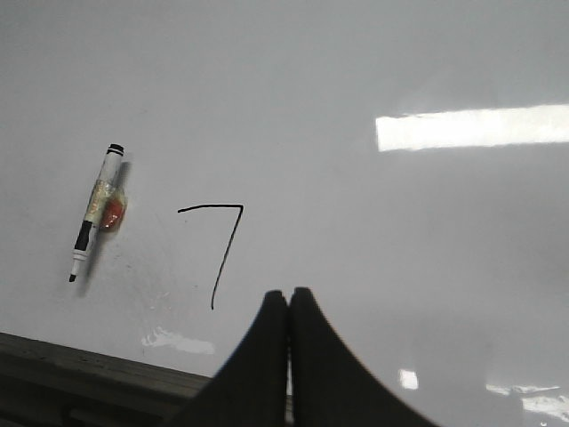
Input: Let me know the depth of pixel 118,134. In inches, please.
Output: Around 18.8 in
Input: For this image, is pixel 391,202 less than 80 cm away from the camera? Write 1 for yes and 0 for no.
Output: 1
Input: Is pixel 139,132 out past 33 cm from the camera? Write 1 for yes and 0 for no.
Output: 1
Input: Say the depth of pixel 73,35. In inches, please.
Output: Around 22.0 in
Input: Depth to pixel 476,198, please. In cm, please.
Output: Around 32.1 cm
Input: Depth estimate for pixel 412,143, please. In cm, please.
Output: Around 35.2 cm
